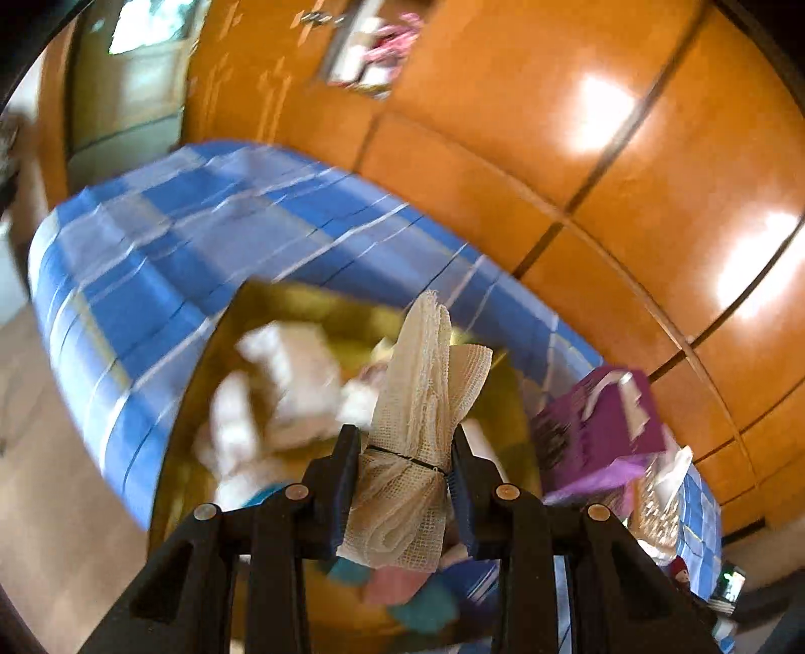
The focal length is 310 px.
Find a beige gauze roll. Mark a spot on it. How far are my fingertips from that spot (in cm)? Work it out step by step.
Where the fingertips would meet: at (399, 431), depth ≈ 13.1 cm
Beige gauze roll: at (398, 514), depth ≈ 9.6 cm
Ahead = object depth - fingertip depth = 9.6 - 13.1 = -3.5 cm
Right of the fingertips ≈ 0.0 cm
Down from the fingertips ≈ 2.1 cm
Distance = √(ahead² + right² + down²) = √((-3.5)² + 0.0² + 2.1²) = 4.1 cm
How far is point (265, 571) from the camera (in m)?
0.046
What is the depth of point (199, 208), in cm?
34.0
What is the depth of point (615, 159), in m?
0.335
